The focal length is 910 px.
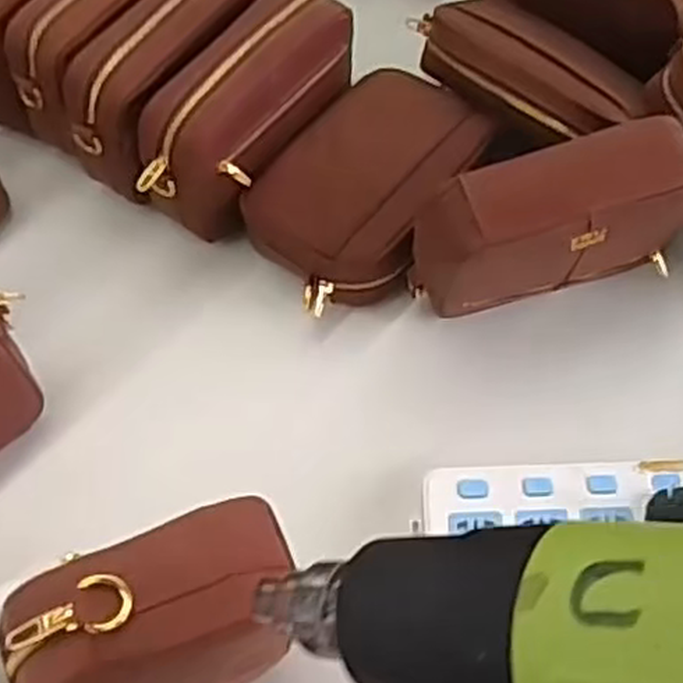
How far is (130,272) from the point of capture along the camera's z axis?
2.299ft

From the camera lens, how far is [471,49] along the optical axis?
673mm

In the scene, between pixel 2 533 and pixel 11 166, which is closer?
pixel 2 533

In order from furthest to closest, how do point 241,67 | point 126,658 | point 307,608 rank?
point 241,67 > point 126,658 > point 307,608

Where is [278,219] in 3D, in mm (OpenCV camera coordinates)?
(-44, -86, 647)

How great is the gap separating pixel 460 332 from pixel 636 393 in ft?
0.445

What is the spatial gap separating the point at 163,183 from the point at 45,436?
19.0 centimetres

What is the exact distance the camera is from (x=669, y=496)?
54.7 centimetres

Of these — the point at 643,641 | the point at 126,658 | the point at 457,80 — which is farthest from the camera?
the point at 457,80

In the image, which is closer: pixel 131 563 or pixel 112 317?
pixel 131 563

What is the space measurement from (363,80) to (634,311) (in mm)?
279

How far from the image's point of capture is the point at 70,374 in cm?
65.5

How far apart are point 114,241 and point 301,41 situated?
20.9 centimetres

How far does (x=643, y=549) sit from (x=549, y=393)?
423 millimetres

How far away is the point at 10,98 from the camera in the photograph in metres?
0.711

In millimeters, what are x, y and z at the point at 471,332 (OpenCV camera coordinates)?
(98, -7, 673)

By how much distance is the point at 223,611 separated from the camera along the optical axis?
380 millimetres

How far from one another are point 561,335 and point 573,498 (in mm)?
147

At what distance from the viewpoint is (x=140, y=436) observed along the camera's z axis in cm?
64.0

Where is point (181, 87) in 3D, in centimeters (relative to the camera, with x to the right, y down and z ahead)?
(-10.6, -17.1, 62.3)

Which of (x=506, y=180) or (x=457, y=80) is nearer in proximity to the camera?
(x=506, y=180)

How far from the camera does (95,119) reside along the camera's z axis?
643mm

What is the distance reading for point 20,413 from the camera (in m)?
0.605
